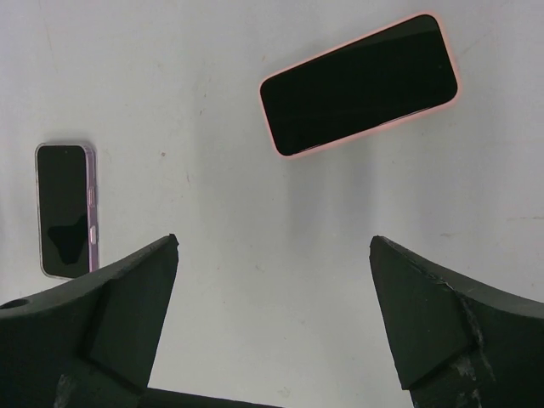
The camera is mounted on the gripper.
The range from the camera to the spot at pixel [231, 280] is 318 millimeters.
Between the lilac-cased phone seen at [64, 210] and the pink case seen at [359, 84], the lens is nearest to the pink case.
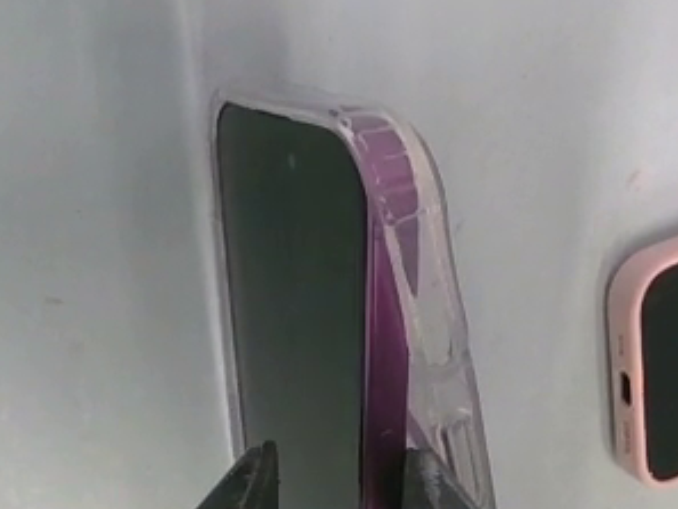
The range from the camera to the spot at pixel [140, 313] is 193 millimeters.
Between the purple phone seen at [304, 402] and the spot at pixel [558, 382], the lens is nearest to the purple phone seen at [304, 402].
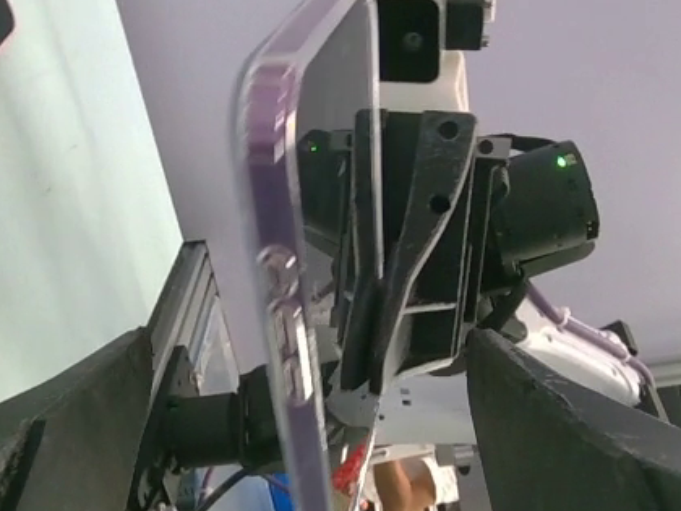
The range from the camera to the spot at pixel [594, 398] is 97 millimeters.
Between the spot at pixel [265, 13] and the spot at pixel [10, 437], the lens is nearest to the spot at pixel [10, 437].
